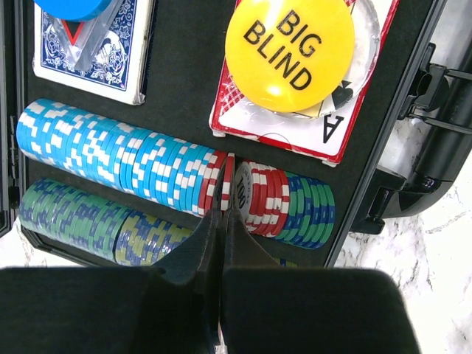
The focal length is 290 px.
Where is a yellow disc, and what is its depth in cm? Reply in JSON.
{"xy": [290, 47], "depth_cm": 11.1}
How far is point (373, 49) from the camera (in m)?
0.11
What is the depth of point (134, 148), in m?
0.15
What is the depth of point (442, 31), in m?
0.16
